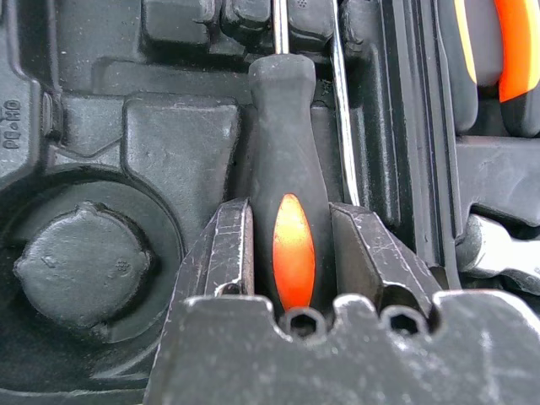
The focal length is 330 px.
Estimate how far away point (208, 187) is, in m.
0.094
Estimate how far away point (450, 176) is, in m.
0.110
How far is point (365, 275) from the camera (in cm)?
6.7
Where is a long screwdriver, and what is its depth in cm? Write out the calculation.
Location: (289, 197)
Opposite edges: (255, 158), (316, 153)
Size in pixels = √((316 - 255)² + (158 - 153)²) = 61 px
True size ≈ 1.6 cm
Distance from the camera = focal length · true size / size in pixels = 330 · 1.6 / 61 = 8.7 cm
